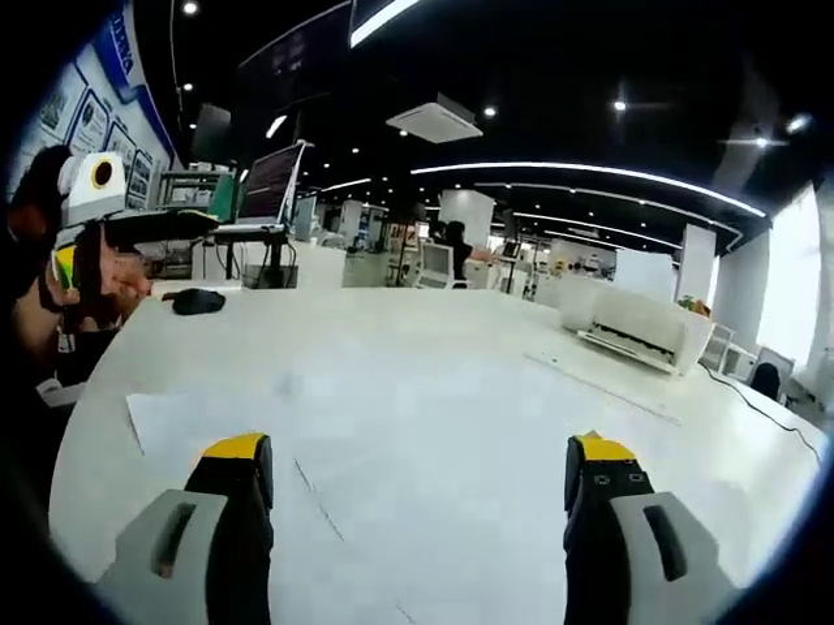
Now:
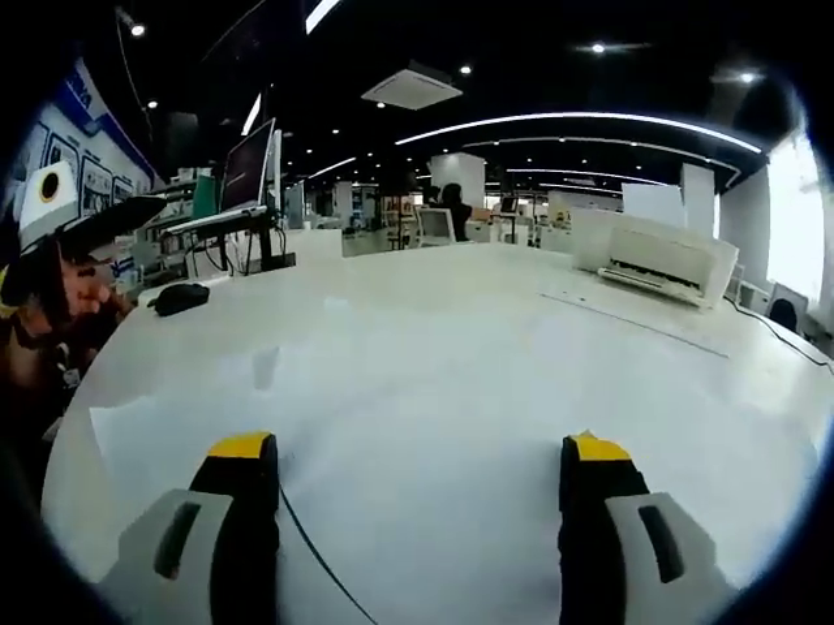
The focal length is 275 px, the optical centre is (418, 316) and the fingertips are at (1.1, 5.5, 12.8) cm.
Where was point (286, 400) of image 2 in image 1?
[286, 419]
